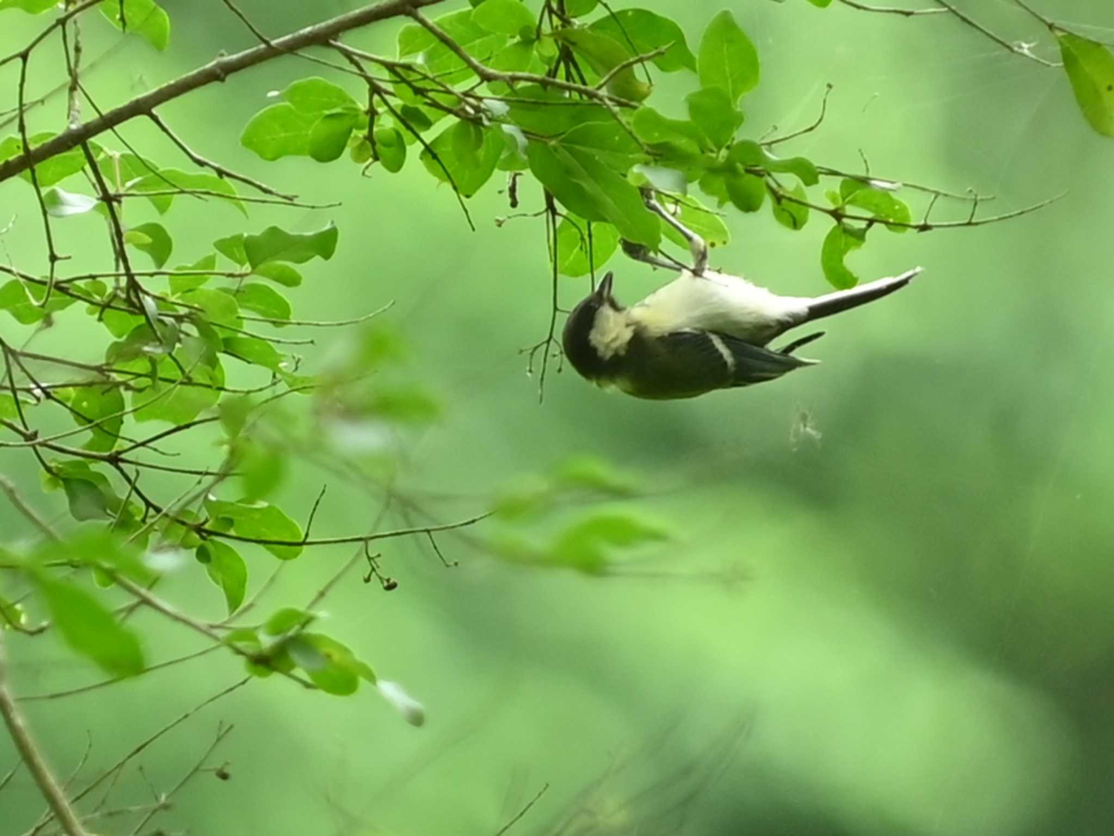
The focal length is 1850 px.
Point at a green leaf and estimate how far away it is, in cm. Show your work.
Location: (594, 191)
Endpoints: (529, 146), (660, 236)
Size in pixels = sqrt((660 - 529)^2 + (236 - 146)^2) = 159 px
True size ≈ 4.7 cm
Depth = focal length * true size / size in pixels = 1850 * 4.7 / 159 = 54.7 cm
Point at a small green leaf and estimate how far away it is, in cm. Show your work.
Location: (186, 184)
Endpoints: (129, 183), (239, 195)
Size in pixels = sqrt((239 - 129)^2 + (195 - 183)^2) = 111 px
True size ≈ 3.6 cm
Depth = focal length * true size / size in pixels = 1850 * 3.6 / 111 = 60.0 cm
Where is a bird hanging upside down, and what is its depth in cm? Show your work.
Location: (699, 330)
Endpoints: (565, 347), (919, 270)
Size in pixels = sqrt((919 - 565)^2 + (347 - 270)^2) = 362 px
True size ≈ 14.1 cm
Depth = focal length * true size / size in pixels = 1850 * 14.1 / 362 = 72.1 cm
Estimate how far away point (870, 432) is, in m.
0.914
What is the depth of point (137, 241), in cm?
62.0
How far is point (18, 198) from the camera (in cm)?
87.7
